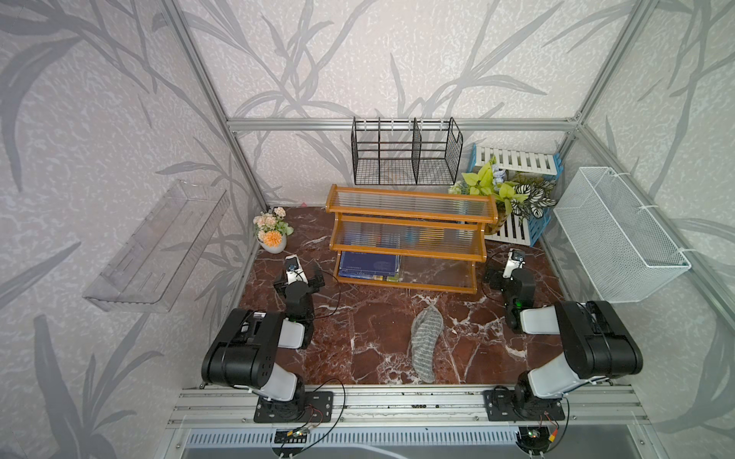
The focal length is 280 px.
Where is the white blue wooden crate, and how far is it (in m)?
(525, 230), 1.133 m
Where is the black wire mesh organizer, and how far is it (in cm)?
(398, 152), 107.3 cm
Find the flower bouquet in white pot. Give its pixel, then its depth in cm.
(271, 229), 99.9 cm
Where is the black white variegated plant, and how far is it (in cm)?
(537, 189), 91.3 cm
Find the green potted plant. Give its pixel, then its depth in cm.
(489, 179), 94.3 cm
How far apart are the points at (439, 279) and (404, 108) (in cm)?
60.1
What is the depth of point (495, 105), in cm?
94.1
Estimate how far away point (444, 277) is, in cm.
102.1
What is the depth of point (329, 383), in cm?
79.3
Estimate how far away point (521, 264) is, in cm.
83.0
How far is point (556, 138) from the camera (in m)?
1.029
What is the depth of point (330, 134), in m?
1.015
